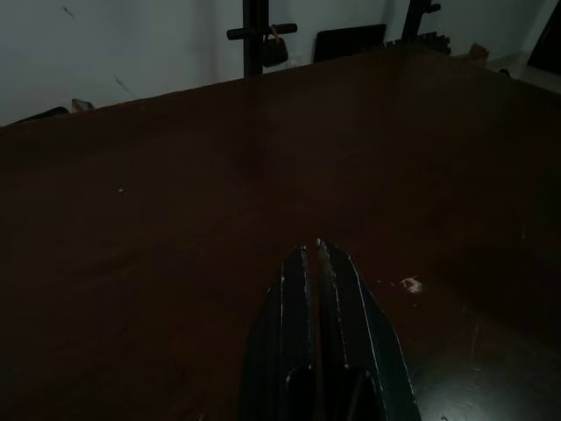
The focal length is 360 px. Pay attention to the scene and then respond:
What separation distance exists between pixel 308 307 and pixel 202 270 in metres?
0.159

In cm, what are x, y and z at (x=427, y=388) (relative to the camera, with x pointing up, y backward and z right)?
(-8.7, -18.2, 7.1)

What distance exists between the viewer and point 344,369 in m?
0.066

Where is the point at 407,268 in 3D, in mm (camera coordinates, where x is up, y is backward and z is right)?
(-36, -239, 81)

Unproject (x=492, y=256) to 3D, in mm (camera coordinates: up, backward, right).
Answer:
(-29, -253, 145)

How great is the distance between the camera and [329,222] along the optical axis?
0.878ft

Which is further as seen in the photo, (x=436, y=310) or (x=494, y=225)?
(x=494, y=225)

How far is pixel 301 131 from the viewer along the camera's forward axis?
375mm

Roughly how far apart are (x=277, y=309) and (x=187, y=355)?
0.408 feet

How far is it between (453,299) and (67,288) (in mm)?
232

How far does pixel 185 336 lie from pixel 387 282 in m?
0.125

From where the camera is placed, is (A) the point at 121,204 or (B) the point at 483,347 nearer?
(B) the point at 483,347

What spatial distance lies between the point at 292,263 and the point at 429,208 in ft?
0.749

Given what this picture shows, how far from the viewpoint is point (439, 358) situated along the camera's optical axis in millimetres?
194

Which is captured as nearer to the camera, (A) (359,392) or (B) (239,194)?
(A) (359,392)

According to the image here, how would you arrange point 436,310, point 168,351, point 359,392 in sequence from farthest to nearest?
point 436,310 > point 168,351 > point 359,392

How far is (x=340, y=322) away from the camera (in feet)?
0.248

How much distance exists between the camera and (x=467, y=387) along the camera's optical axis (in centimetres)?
18.3

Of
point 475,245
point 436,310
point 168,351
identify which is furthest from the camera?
point 475,245

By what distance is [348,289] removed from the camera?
84 mm

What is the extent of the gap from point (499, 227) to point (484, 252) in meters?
0.036

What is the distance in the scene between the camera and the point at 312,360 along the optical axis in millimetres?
67

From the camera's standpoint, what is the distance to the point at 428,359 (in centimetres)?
19.3
